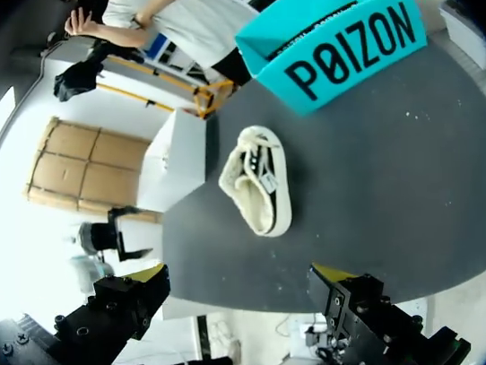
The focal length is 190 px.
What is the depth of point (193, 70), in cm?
209.0
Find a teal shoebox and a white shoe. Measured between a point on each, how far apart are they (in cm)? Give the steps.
Teal shoebox: at (306, 53), depth ≈ 22.7 cm
White shoe: at (254, 174), depth ≈ 33.0 cm
Difference across the image ≈ 21.3 cm
Depth difference = 33.0 − 22.7 = 10.3 cm
Distance = √(difference across the image² + depth difference²) = √(21.3² + 10.3²) = 23.7 cm
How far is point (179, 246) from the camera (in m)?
0.686
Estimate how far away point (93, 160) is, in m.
1.255
